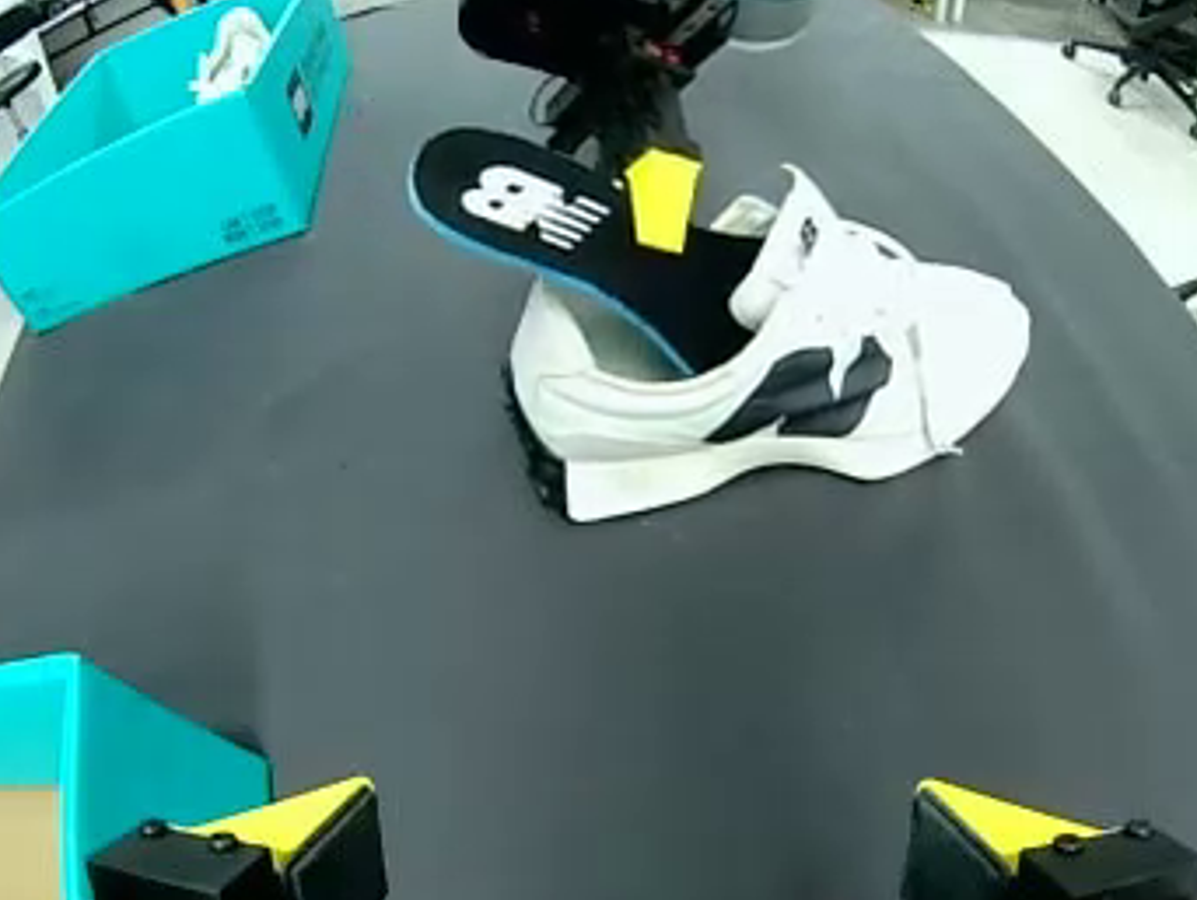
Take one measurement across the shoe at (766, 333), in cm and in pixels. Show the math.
Real size ≈ 13.3 cm
Opposite edges: (747, 197), (785, 464)
Apparent size = sqrt((785 - 747)^2 + (464 - 197)^2) = 270 px
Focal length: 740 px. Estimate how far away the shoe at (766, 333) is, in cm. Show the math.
Depth = focal length * real size / apparent size = 740 * 13.3 / 270 = 36.5 cm
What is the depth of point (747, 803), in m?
0.296
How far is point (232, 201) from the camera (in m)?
0.467
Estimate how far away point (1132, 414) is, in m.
0.394
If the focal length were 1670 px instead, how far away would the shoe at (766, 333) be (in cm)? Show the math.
Depth = focal length * real size / apparent size = 1670 * 13.3 / 270 = 82.3 cm
